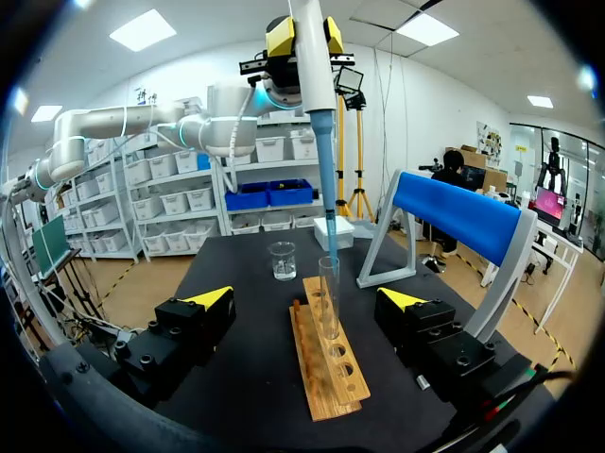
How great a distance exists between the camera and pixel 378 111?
2.242 metres

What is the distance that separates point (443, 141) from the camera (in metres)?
2.528

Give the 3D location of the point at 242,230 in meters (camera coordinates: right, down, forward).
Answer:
(-0.660, 0.100, 1.984)

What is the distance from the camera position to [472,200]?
0.627 feet

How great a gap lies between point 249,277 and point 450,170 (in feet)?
5.755

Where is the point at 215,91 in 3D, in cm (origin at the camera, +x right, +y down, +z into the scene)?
(-17.7, -25.1, 29.6)

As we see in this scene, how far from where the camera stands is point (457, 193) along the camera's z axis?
218 millimetres

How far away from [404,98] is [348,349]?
308.7 centimetres

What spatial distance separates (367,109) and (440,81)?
1.711 metres

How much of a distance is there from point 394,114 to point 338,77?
1.333m

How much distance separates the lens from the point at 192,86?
1765mm

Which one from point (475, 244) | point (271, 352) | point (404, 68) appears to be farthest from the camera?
point (404, 68)

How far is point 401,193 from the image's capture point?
35.3cm

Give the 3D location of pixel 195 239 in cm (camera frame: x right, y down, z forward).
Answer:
(-116.9, 19.1, 186.0)

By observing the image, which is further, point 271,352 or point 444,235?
point 444,235

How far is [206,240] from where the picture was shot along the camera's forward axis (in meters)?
0.730

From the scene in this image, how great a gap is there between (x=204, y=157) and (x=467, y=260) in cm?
297.5

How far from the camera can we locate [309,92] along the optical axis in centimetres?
12.0

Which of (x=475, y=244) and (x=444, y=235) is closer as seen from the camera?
(x=475, y=244)

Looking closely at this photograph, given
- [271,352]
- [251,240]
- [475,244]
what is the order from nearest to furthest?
[475,244] → [271,352] → [251,240]

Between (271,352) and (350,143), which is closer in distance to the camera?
(271,352)

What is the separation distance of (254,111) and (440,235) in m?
1.774

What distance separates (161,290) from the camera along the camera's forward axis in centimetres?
144.9
